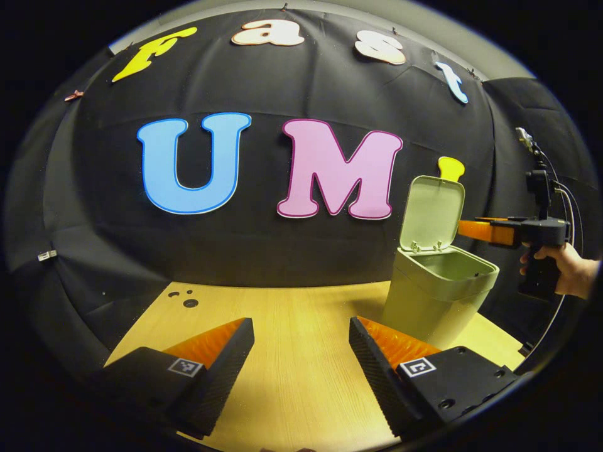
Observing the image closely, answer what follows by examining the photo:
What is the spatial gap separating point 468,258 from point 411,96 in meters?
0.603

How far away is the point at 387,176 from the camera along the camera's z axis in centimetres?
55.5

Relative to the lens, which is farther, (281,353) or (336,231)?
(336,231)

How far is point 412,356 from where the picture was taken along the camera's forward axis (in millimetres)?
73

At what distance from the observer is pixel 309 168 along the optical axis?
0.518m

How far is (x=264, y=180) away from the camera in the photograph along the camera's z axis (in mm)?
514

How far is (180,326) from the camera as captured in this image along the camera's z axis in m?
0.443

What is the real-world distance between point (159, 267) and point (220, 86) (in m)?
0.694

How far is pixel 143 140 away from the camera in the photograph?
15.17 inches

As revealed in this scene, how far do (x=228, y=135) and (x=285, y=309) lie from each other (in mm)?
595

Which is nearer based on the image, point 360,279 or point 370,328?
point 370,328

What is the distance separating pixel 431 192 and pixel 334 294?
50.0 cm

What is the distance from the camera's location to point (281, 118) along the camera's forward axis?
0.452 m

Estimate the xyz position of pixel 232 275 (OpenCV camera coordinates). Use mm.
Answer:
(-236, 189, 635)

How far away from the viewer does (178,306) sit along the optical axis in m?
0.536

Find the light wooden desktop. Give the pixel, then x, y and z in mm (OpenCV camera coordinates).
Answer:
(296, 371), at (-8, 373, 342)

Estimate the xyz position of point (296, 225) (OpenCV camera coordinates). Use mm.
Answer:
(-15, -1, 583)

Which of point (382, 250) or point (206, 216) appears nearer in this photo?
point (206, 216)
